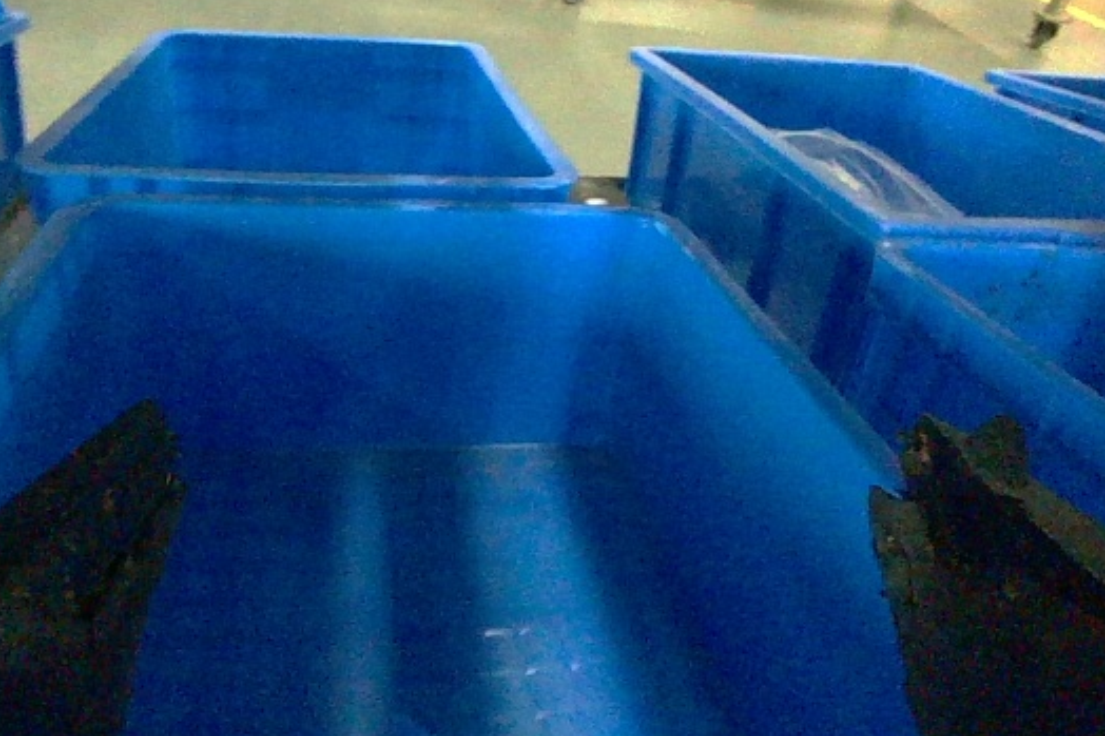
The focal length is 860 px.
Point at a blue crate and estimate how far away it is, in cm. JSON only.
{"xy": [209, 110], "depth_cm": 84.7}
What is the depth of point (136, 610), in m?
0.090
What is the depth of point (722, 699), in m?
0.381
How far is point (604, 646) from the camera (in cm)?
40.5
